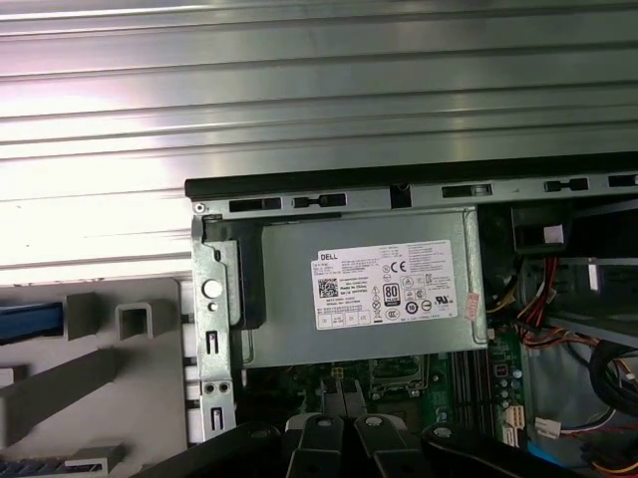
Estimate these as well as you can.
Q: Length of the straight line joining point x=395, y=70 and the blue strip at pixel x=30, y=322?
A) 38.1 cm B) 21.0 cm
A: A
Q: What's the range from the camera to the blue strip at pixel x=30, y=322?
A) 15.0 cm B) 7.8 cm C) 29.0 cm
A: C
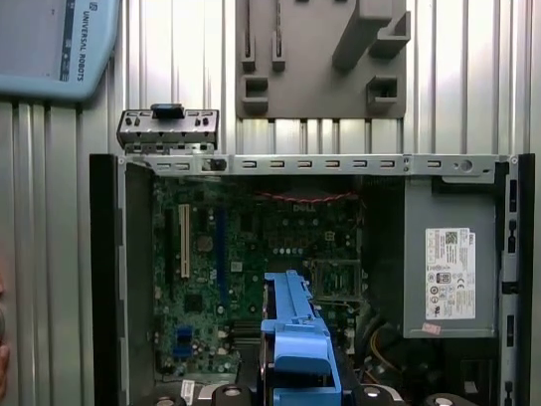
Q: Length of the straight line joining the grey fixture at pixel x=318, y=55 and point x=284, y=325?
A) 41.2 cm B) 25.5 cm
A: A
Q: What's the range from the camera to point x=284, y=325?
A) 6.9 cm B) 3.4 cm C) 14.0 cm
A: C
